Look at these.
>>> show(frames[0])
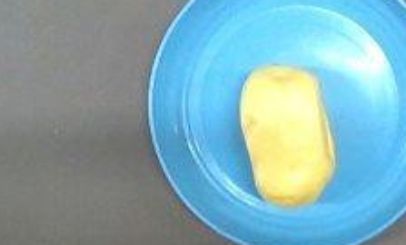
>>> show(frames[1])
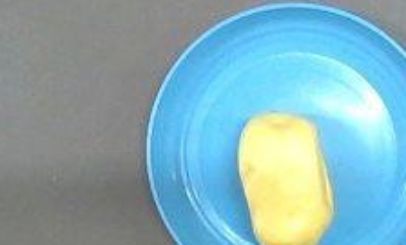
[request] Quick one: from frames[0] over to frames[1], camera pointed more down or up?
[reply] up
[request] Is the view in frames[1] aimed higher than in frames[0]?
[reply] yes
